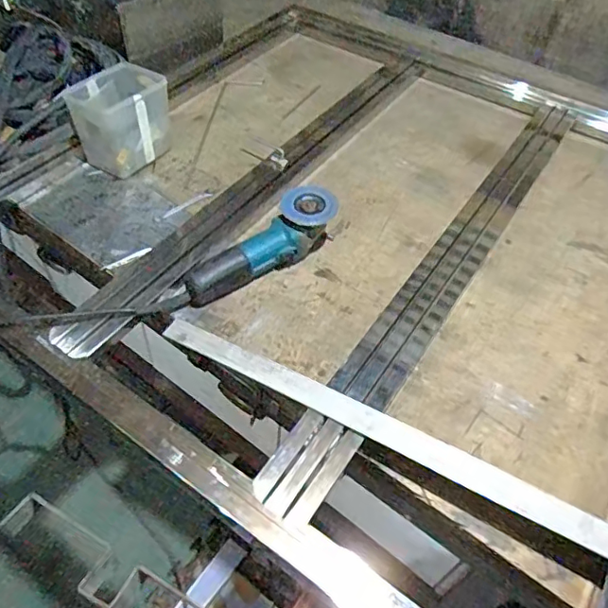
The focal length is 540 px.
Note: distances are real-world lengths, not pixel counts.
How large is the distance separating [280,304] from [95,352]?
0.973ft

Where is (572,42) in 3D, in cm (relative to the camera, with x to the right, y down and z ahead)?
(93.1, -90.9, 186.8)

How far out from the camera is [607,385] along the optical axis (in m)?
0.830

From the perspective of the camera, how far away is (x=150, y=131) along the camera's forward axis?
1059 millimetres

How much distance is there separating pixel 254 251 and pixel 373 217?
28.0 centimetres

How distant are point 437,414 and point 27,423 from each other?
120.0 centimetres

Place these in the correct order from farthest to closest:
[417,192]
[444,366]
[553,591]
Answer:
[417,192], [444,366], [553,591]

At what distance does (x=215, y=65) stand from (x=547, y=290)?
0.946 metres

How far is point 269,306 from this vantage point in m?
0.894

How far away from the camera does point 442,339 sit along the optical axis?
866 mm

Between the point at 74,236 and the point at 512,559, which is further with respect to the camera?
the point at 74,236

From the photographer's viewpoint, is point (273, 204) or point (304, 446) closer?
point (304, 446)

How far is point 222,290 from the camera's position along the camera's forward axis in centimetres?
88.7

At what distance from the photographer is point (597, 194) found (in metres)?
1.102

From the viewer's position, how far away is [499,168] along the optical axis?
1.109 metres

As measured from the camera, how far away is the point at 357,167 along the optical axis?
1133 mm

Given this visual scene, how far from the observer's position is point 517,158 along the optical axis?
44.50 inches

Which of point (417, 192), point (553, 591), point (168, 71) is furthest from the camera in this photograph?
point (168, 71)

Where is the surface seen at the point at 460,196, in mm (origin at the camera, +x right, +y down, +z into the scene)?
(311, -216, 1080)

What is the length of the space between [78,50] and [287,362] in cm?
88.5

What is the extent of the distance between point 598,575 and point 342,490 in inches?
14.21

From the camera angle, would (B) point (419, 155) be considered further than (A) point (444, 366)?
Yes

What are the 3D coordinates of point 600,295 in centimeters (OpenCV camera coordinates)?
(50.8, -1.5, 93.8)
